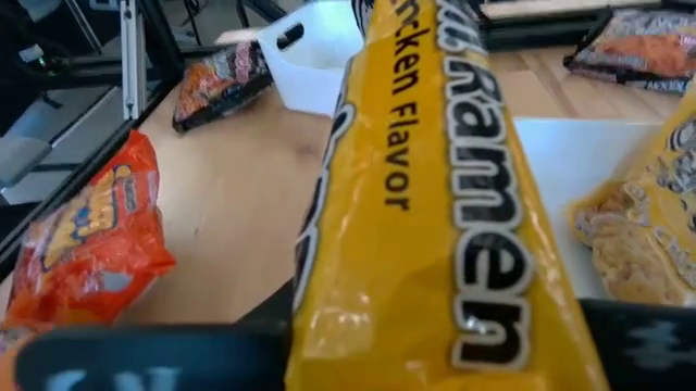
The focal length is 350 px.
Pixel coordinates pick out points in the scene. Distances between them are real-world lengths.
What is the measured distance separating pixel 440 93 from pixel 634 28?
0.443 metres

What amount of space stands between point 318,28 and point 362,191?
0.424m

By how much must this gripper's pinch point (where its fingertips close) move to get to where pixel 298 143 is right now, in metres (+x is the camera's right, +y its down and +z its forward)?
(-0.060, -0.069, 0.247)

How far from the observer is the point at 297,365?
39 millimetres

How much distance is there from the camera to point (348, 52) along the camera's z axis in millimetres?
469

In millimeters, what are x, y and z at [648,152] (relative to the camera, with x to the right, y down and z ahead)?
(144, -20, 166)

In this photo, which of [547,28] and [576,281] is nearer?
[576,281]

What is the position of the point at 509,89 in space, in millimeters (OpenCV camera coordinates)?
(178, -114, 385)

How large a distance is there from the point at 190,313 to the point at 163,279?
0.041 meters

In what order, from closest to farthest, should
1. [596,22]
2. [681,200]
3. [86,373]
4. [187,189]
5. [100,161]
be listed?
[86,373] < [681,200] < [187,189] < [100,161] < [596,22]

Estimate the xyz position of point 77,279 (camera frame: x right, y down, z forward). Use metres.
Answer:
(-0.141, 0.045, 0.183)

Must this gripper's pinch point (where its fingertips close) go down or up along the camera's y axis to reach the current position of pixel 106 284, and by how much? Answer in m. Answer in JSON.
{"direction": "down", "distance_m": 0.029}

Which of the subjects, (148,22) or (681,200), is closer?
(681,200)

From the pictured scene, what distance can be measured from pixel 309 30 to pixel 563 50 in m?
0.318

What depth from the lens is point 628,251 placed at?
16.6cm

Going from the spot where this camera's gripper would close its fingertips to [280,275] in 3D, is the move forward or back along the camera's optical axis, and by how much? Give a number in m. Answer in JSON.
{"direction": "forward", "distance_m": 0.133}

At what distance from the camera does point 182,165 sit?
354mm

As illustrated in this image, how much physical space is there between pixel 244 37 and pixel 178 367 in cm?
64.0

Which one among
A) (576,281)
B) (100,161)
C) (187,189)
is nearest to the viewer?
(576,281)

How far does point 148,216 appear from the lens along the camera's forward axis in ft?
0.675

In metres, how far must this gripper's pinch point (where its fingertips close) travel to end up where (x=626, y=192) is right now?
0.146

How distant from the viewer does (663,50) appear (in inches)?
13.72

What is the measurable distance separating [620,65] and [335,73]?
297mm

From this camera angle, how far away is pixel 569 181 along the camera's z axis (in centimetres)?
21.8

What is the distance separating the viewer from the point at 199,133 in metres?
0.397

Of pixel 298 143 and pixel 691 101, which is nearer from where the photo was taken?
pixel 691 101

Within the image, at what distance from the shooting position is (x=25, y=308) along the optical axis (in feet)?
0.609
